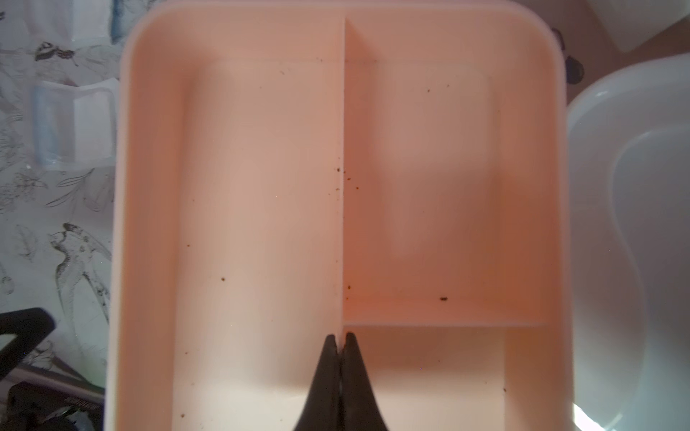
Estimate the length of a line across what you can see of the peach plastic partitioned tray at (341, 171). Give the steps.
True size ≈ 15.8 cm
Edge pixels: (115, 216), (564, 216)
Apparent size = 564 - 115 = 449 px
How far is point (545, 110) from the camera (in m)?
0.091
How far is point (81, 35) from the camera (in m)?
0.301
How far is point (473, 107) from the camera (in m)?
0.107
